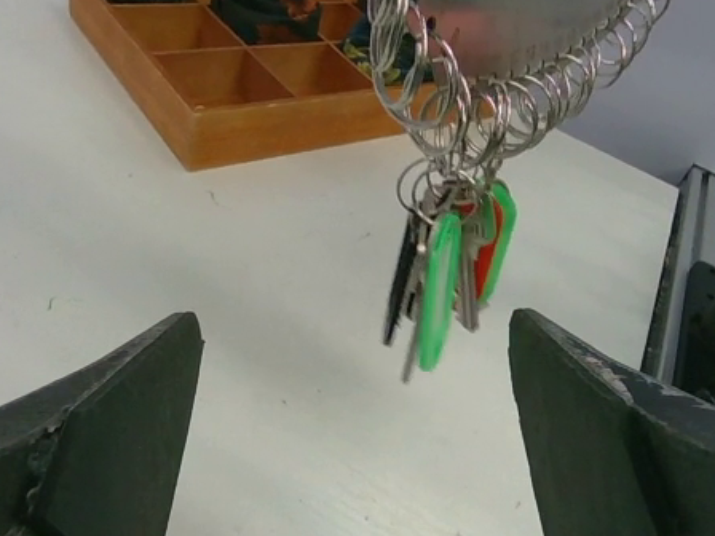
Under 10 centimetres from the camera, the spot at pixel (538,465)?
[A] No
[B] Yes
[A]
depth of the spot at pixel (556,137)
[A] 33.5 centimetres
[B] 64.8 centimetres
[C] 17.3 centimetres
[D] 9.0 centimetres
[B]
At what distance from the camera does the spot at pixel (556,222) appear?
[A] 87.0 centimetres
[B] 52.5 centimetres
[B]
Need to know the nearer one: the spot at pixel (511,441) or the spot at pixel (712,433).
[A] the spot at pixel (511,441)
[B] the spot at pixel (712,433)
[B]
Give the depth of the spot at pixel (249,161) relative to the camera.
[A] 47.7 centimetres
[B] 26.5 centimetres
[A]
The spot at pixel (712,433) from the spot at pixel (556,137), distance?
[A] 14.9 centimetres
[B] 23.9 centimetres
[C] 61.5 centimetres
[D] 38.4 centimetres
[C]
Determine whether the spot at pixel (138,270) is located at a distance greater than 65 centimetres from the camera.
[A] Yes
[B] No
[B]
